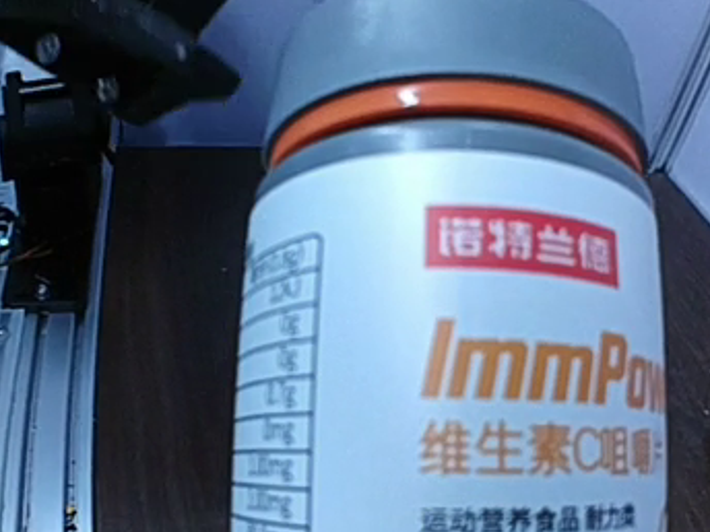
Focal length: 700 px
- The surface at (432, 139) is it farther from camera than the surface at (23, 386)?
A: Yes
B: No
- B
- From where this photo was taken, how far away is the surface at (649, 345)?
A: 0.069 metres
B: 0.124 metres
- A
- which is nearer, the surface at (327, 252) or the surface at (95, 444)
A: the surface at (327, 252)
B: the surface at (95, 444)
- A
- I wonder if the surface at (102, 475) is further away from the camera than the surface at (498, 252).
A: Yes
B: No
- A
- How much distance lies between the surface at (498, 252) and the surface at (432, 139), point to point?
A: 0.059 metres
B: 0.028 metres
C: 0.013 metres
- C
- Could you tell me how far apart the surface at (23, 386) and the surface at (102, 475) really are?
A: 0.140 metres
B: 0.094 metres
- B
